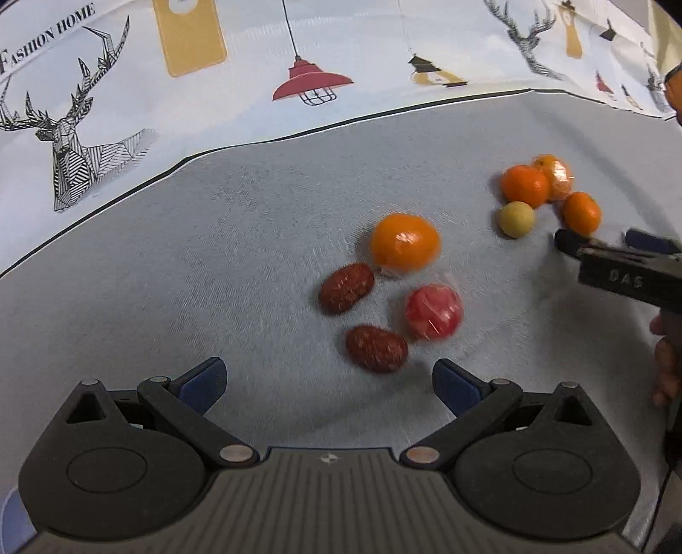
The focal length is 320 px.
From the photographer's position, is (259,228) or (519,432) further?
(259,228)

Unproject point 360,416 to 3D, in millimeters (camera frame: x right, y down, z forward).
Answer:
(14, 67, 150)

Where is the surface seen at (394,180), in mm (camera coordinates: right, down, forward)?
(44, -74, 216)

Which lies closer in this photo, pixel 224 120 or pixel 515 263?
pixel 515 263

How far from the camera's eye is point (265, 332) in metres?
0.17

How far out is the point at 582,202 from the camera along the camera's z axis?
0.19 meters

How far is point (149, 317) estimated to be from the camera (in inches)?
6.66

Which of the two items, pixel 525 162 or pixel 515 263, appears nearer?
pixel 515 263

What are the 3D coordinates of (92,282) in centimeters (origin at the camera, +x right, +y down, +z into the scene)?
(-17.0, -0.1, 17.8)

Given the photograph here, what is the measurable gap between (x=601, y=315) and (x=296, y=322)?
219 millimetres

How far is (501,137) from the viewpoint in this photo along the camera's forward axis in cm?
24.3

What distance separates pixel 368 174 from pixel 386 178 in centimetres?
1.4

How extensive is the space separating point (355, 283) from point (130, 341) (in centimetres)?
14.0

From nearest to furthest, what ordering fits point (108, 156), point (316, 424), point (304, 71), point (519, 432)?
point (519, 432) → point (316, 424) → point (108, 156) → point (304, 71)

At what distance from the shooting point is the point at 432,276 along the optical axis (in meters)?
0.18

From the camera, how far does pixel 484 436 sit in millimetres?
67

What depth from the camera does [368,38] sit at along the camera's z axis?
276mm

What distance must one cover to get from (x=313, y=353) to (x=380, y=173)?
13.7 centimetres

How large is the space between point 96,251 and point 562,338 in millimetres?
334

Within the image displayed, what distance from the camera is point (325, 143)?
23.2 centimetres

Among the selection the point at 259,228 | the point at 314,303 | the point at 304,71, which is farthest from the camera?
the point at 304,71

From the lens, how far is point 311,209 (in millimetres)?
203

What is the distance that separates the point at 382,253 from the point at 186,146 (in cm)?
18.9
